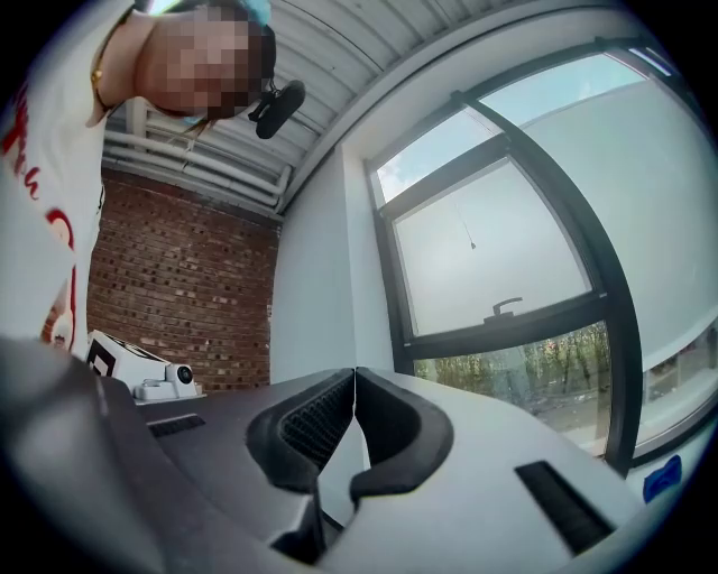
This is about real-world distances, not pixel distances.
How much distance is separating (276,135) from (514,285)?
7.277 ft

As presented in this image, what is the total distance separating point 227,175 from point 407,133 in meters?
1.684

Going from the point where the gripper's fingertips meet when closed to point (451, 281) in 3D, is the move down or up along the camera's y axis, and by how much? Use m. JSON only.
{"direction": "up", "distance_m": 0.056}

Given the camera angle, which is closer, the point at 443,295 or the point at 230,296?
the point at 443,295

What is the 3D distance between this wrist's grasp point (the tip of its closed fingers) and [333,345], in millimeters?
675

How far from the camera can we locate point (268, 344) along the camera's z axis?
140.5 cm

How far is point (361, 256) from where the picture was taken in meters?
0.857

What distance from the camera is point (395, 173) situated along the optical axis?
1.203 metres

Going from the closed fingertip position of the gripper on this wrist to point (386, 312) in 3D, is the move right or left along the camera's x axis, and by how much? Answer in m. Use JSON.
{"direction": "right", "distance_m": 0.150}

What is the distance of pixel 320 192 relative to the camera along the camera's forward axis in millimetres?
1250

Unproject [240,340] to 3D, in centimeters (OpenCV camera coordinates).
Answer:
(-100.9, 49.5, 123.8)

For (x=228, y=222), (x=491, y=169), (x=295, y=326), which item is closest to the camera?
(x=491, y=169)

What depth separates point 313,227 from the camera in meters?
1.173

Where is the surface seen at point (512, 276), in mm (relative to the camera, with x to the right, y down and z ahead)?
(621, -25, 548)

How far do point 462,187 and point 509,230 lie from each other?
358 mm

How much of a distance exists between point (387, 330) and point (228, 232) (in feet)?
5.692

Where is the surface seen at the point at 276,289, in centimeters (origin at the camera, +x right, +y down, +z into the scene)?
(-77.9, 6.9, 151.5)

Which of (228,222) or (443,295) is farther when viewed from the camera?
(228,222)

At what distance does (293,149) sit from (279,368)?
210.7 centimetres

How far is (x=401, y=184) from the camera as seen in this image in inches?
44.44

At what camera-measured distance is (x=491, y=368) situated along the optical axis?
557mm

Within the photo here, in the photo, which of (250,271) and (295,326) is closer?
(295,326)

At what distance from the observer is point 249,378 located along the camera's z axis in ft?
3.854

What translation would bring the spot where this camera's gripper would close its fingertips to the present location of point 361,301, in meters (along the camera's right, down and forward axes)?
(0.021, 0.029, 0.638)

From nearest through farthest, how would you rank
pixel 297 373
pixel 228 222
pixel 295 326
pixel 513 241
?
pixel 513 241 → pixel 297 373 → pixel 295 326 → pixel 228 222

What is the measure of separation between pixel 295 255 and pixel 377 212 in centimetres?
72.2

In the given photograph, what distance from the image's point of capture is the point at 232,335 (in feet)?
3.944
